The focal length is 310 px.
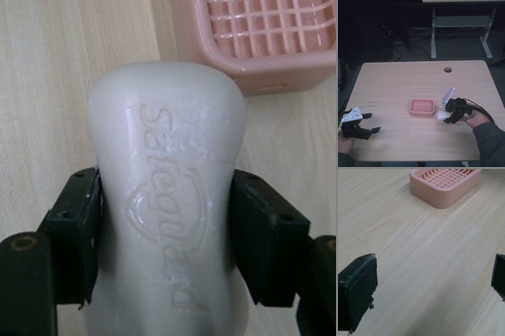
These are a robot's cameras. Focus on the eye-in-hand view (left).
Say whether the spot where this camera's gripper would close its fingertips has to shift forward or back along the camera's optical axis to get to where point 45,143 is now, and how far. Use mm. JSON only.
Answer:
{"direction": "forward", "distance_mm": 44}

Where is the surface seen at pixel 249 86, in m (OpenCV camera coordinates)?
(0.041, -0.041, 0.159)

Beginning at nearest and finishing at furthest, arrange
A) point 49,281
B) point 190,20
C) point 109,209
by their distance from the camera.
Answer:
point 49,281
point 109,209
point 190,20

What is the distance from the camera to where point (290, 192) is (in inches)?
6.87

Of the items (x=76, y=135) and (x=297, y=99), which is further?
(x=297, y=99)

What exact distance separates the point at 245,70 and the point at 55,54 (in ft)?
0.332

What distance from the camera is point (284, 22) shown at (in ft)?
0.526

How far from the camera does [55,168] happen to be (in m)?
0.156

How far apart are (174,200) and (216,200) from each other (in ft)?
0.034

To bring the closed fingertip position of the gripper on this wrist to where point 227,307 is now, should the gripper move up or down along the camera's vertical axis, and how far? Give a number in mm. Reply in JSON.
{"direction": "down", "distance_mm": 26}

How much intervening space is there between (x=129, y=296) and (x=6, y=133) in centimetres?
12.6

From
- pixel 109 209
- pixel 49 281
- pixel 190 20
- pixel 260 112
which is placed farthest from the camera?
pixel 260 112

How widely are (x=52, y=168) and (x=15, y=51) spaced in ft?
0.227

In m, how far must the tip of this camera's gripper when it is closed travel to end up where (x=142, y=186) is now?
0.044

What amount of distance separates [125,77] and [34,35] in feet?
0.394

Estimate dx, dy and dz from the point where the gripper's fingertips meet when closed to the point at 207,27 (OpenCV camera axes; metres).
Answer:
(0.022, -0.071, 0.030)

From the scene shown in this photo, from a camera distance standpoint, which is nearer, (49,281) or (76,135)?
(49,281)

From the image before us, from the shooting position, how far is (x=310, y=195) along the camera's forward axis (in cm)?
17.6

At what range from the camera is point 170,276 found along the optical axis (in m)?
0.067

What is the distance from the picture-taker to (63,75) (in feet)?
0.531

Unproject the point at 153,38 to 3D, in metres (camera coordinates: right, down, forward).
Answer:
(-0.009, -0.073, 0.171)

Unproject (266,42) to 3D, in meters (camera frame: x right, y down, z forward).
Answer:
(0.048, -0.062, 0.157)

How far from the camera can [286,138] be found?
0.177 m

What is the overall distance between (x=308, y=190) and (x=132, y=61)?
0.121 metres

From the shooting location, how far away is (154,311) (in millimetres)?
67

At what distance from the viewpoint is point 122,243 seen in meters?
0.069

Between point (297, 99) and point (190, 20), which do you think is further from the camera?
point (297, 99)
